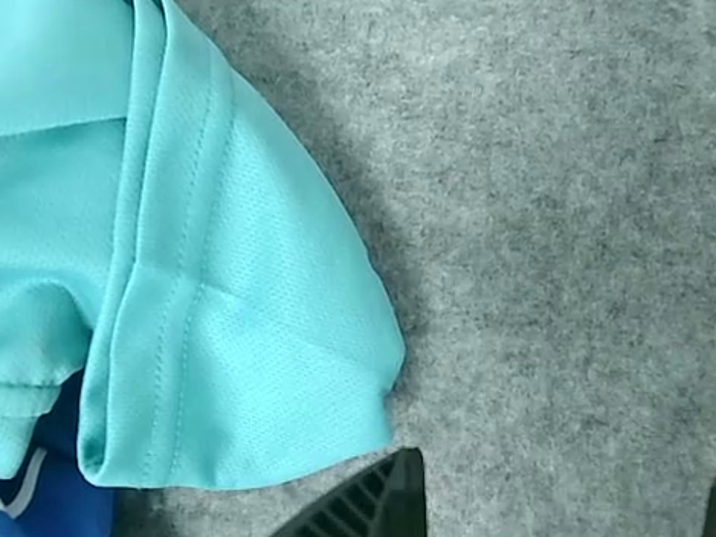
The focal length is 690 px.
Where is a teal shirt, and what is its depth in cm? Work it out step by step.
Position in the image: (168, 249)
Edges: (188, 20), (188, 485)
Apparent size = 485 − 20 = 465 px
Physical size ≈ 11.6 cm
Distance = focal length × physical size ÷ apparent size = 690 × 11.6 ÷ 465 = 17.2 cm
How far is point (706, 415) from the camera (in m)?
0.209
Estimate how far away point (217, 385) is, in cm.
17.8
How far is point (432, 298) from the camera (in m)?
0.206
